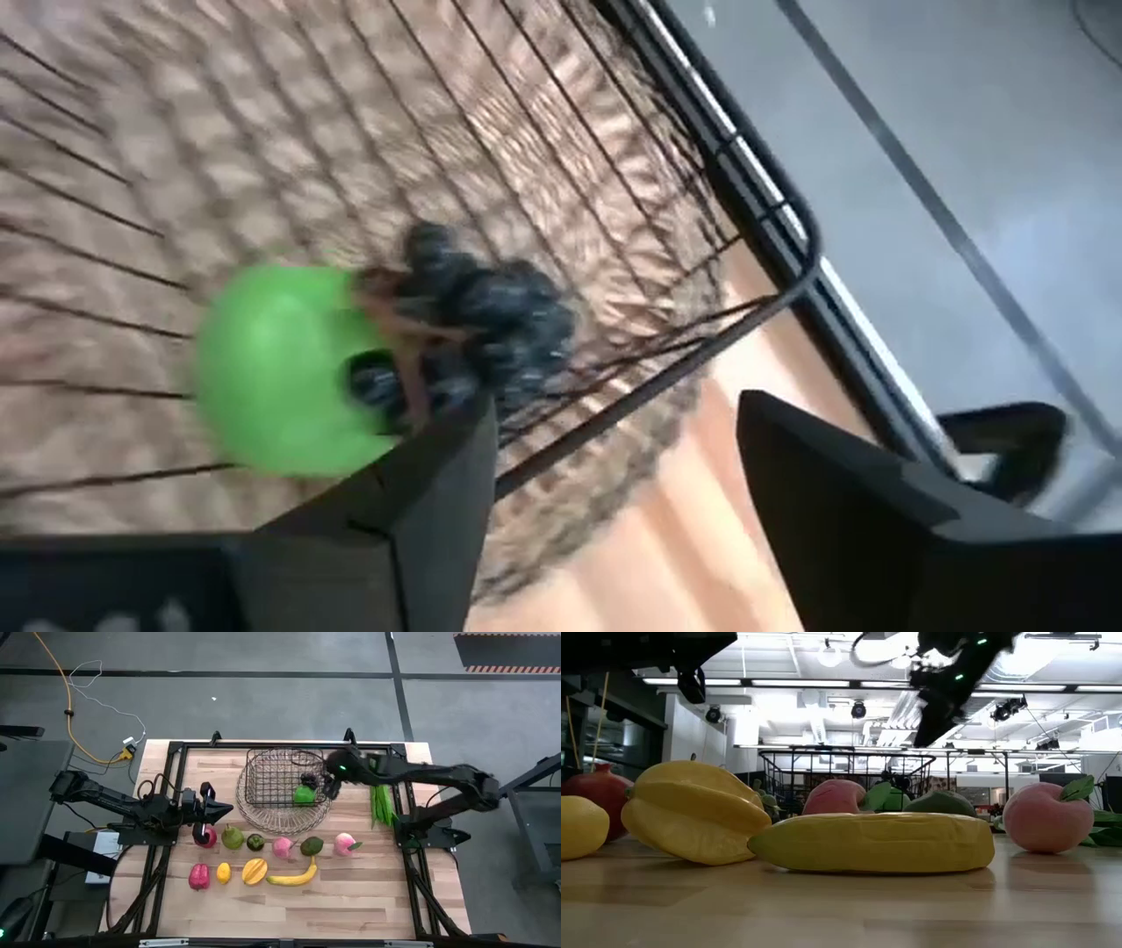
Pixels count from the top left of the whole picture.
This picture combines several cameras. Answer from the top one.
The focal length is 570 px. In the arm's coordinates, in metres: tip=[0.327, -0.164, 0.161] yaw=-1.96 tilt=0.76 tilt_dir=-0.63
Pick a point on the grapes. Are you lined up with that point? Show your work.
Grapes: pixel (475, 316)
Where the gripper would land if it went straight down: (518, 481)
Offset right in the image ≈ -0.026 m
Offset up in the image ≈ 0.054 m
Image right, in the arm's axes = (cos(yaw), sin(yaw)) = (cos(-1.96), sin(-1.96)) = (-0.379, -0.925)
Image up, in the arm's axes = (-sin(yaw), cos(yaw)) = (0.925, -0.379)
Move = offset right * image right + offset up * image up = -0.026 * (-0.379, -0.925) + 0.054 * (0.925, -0.379) = (0.060, 0.004) m
Goal = tip + move = (0.327, -0.164) + (0.060, 0.004) = (0.387, -0.160) m
Length of the move = sqrt(0.060^2 + 0.004^2) = 0.060 m
Lined up (within 0.02 m)? 0.060 >= 0.02, so no
